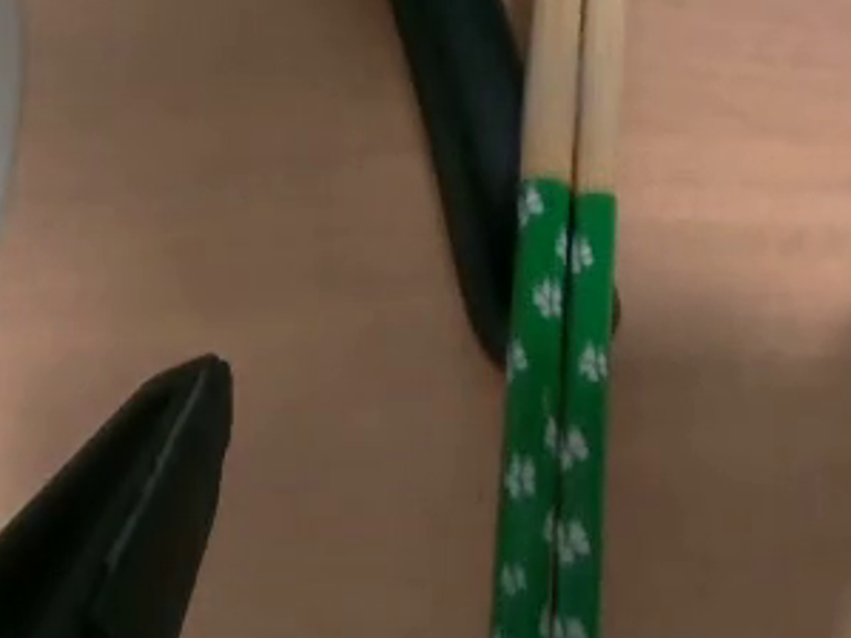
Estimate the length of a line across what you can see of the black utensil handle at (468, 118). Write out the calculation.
Actual size ≈ 1.5 cm
Edge pixels: (425, 131), (518, 105)
Size in pixels = √((518 − 425)² + (131 − 105)²) = 97 px
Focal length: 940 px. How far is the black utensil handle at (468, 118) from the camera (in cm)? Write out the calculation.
Distance = focal length × actual size / size in pixels = 940 × 1.5 / 97 = 14.5 cm
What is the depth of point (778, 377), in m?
0.145
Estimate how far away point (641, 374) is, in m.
0.143
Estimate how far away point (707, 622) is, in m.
0.139
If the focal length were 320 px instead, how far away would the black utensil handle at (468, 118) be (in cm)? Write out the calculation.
Distance = focal length × actual size / size in pixels = 320 × 1.5 / 97 = 4.9 cm
